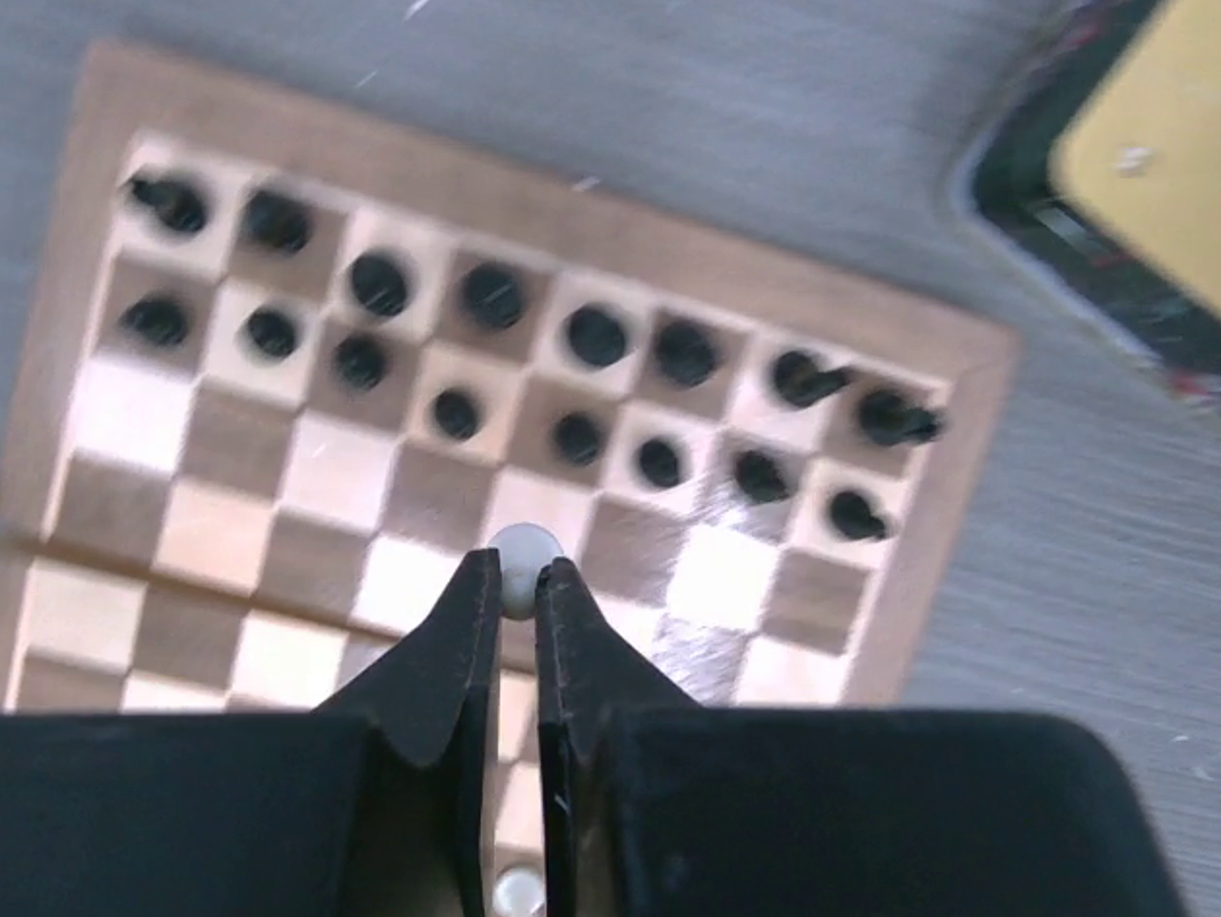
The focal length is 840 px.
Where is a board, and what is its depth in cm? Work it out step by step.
Location: (555, 187)
Opposite edges: (21, 369), (943, 568)
Size in the image = √((943 − 21)² + (568 − 369)²) = 943 px
True size ≈ 28.5 cm
Distance from the camera = focal length × true size ÷ size in the image = 840 × 28.5 ÷ 943 = 25.4 cm
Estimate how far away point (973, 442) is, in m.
0.261
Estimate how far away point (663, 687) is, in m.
0.090
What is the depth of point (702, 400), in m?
0.253
